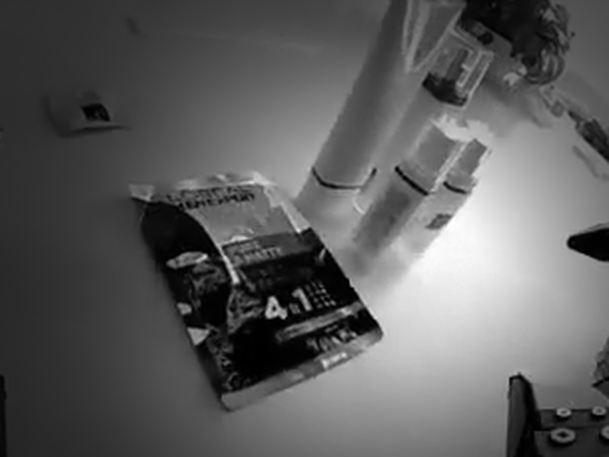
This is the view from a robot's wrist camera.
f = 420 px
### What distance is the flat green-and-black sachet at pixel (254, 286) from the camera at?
9.9 inches

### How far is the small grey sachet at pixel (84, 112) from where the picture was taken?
11.6 inches

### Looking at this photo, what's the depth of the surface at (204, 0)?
23.3 inches

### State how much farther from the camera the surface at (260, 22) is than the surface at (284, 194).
10.9 inches

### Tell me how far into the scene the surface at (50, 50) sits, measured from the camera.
13.4 inches

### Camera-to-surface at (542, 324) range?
13.7 inches

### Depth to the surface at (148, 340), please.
8.0 inches

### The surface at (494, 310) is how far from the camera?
13.0 inches

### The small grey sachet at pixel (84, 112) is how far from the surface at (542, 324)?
17.5 inches

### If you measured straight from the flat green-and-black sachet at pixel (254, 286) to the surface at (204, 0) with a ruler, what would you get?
21.3 inches

